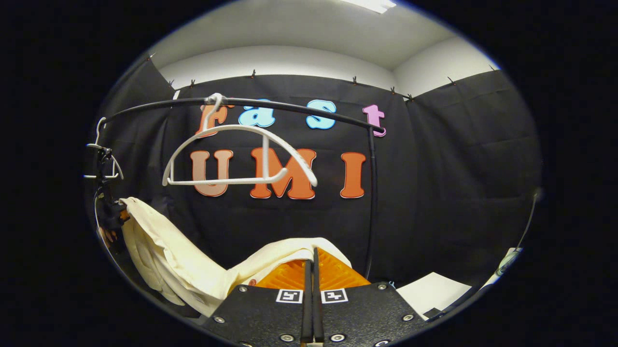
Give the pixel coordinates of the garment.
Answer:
(184, 265)

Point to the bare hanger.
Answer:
(242,154)

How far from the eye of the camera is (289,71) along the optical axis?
117.3 centimetres

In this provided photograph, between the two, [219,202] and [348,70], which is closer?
[219,202]

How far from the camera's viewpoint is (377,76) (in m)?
1.47

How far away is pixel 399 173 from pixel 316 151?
0.65 meters

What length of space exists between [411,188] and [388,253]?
606 millimetres

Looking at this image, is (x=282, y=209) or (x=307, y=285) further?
(x=282, y=209)

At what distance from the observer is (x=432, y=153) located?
36.24 inches

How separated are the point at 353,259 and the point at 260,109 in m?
1.27

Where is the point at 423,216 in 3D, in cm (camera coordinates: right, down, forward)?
(89.4, 35.2, 93.8)

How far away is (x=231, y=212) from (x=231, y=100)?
0.78 metres

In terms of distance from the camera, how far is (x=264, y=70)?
1.12 m

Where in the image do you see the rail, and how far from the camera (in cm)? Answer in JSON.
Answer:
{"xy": [289, 106], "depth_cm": 31.3}

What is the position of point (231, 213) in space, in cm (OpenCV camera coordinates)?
(-47.6, 24.8, 83.0)

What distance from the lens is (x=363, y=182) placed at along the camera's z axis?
3.073 ft

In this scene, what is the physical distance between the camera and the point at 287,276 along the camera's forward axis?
0.286 ft

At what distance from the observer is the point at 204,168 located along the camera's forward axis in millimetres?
804

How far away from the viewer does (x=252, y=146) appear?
86.5cm
